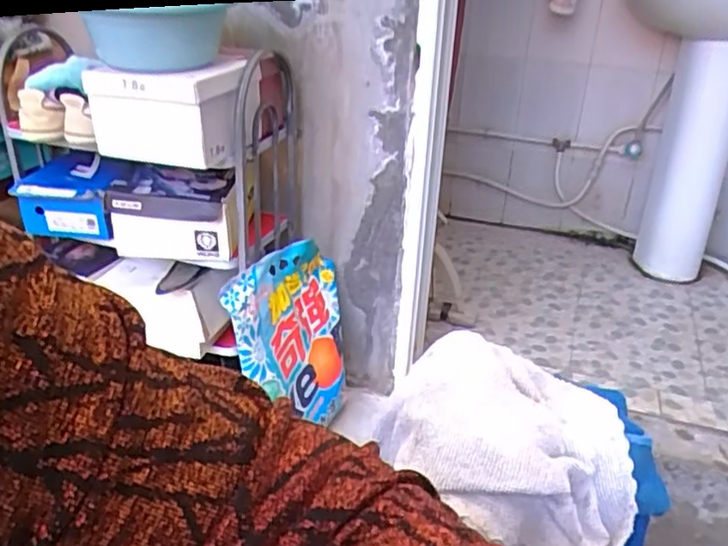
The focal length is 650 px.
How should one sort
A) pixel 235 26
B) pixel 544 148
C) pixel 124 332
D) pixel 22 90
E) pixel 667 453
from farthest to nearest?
pixel 544 148 → pixel 235 26 → pixel 22 90 → pixel 667 453 → pixel 124 332

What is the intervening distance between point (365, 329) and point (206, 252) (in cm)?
45.9

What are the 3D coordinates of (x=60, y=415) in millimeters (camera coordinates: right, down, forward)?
(-88, 41, 189)

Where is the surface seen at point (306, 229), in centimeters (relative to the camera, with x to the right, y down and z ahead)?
(-12.7, -9.6, 143.9)

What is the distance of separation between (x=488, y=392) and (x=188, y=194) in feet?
3.029

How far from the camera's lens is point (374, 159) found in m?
1.390

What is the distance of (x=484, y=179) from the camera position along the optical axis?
8.456ft

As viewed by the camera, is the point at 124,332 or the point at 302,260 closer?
the point at 124,332

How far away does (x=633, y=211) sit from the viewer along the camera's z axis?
7.645ft

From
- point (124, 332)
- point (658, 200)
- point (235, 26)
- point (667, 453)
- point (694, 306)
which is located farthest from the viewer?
point (658, 200)

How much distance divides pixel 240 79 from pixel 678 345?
1.274 metres

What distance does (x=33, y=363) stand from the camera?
0.599 ft

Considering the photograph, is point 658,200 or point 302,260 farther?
point 658,200

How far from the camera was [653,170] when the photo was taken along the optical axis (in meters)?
2.110

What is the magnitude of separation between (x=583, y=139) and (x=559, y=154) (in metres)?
0.204

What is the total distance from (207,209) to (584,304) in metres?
1.189

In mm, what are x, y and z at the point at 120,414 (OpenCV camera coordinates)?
(-74, 43, 197)

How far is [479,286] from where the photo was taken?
2.094 m

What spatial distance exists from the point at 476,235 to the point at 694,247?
0.793m

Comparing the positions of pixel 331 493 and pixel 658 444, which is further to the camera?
pixel 658 444

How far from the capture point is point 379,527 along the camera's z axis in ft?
0.760

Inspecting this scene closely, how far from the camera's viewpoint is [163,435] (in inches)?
8.24

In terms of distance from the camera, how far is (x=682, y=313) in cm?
179.9
